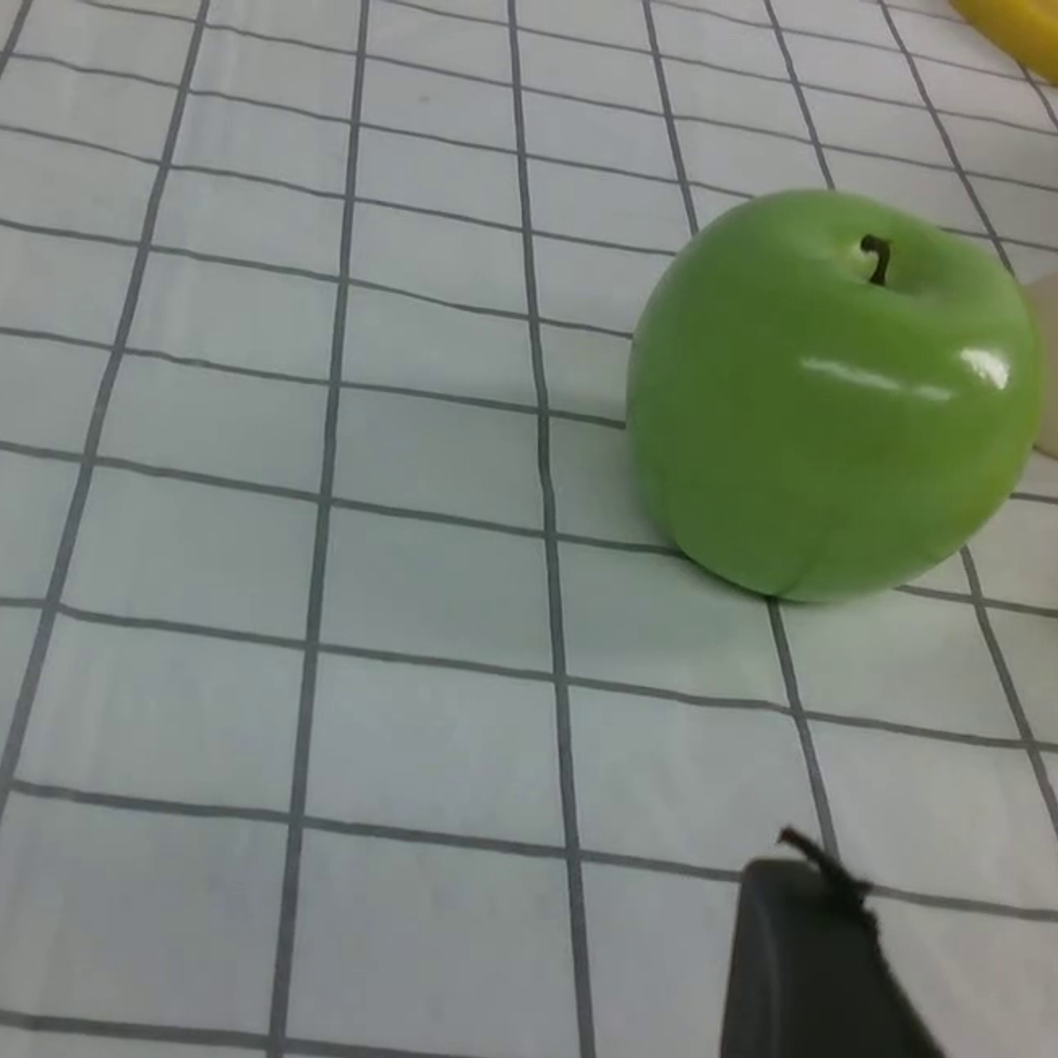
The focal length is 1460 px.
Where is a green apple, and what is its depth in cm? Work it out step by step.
Location: (835, 354)
Endpoints: (642, 318), (1014, 484)
Span in the image = √((1014 − 642)² + (484 − 318)²) = 407 px
Physical span ≈ 7.5 cm
Depth = focal length × physical span ÷ span in the image = 1460 × 7.5 ÷ 407 = 26.9 cm
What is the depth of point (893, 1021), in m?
0.093
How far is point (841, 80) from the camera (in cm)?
48.7
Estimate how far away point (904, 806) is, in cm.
26.7
